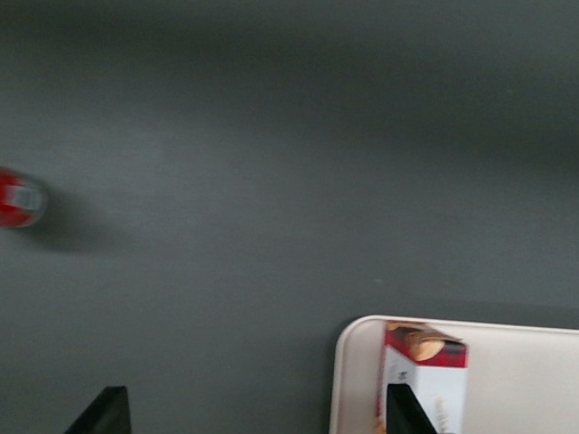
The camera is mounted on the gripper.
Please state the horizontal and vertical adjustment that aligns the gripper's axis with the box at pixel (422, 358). right 11.4 cm, down 6.0 cm
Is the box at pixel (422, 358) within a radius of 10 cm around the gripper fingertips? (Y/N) N
